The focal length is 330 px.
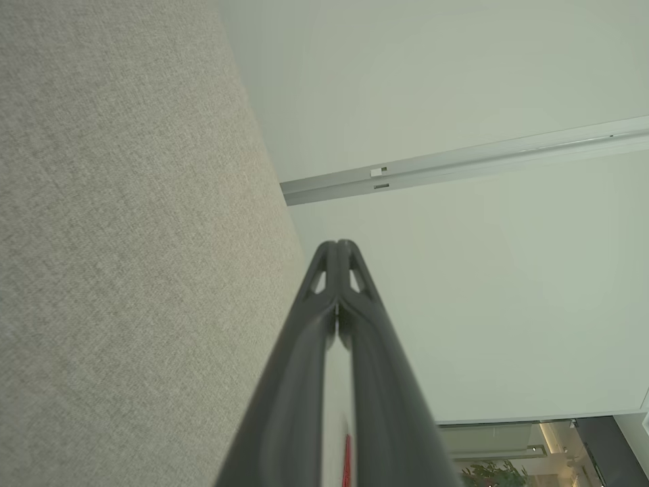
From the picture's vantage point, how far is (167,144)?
0.713ft

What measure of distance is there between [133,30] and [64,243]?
0.14 metres

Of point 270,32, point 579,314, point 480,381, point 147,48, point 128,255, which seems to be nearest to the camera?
point 128,255

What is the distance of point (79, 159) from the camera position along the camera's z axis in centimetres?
15.6

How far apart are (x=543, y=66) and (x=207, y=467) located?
73.0cm

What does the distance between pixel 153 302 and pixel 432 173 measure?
632 mm

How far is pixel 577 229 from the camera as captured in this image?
0.72m

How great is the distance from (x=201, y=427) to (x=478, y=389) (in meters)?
1.08

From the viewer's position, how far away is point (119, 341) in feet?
0.56

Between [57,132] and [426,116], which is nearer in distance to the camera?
[57,132]

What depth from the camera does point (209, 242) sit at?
0.25m

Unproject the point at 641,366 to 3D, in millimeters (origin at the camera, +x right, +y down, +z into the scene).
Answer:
(944, 369, 930)

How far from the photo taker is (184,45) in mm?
252

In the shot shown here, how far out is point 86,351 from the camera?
15.2cm

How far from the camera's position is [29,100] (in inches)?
5.32

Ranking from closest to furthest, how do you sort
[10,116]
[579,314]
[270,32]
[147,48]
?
[10,116], [147,48], [270,32], [579,314]

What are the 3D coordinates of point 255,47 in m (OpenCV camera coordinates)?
(-0.133, -0.381, 0.616)

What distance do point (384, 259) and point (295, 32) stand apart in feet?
1.80

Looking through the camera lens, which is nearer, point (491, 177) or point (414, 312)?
point (491, 177)

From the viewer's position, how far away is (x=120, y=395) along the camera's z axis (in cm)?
16.6

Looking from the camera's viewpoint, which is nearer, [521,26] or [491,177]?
[521,26]

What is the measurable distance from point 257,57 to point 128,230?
1.880 feet

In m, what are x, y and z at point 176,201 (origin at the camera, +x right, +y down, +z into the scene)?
(-0.099, -0.028, 0.220)
